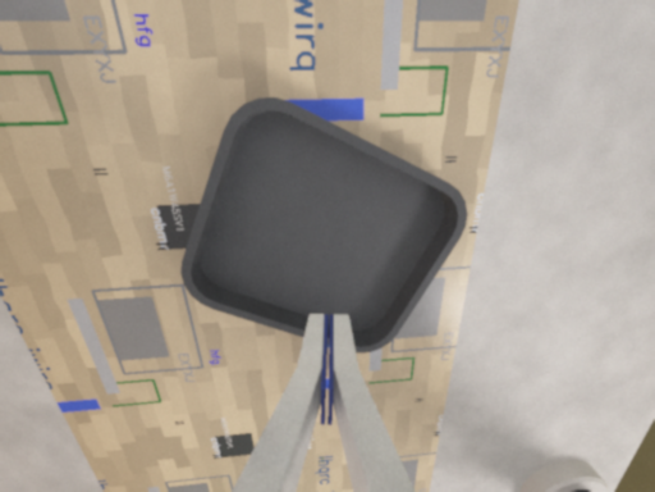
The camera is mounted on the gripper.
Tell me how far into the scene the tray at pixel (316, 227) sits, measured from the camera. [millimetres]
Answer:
195 millimetres
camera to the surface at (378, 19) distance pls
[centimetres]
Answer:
15.7 centimetres
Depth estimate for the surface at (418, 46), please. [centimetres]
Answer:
16.3 centimetres
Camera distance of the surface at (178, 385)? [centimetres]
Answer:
24.0 centimetres
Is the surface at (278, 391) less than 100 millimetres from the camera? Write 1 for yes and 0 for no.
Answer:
0
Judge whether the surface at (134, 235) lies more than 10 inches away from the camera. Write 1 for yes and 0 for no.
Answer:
0
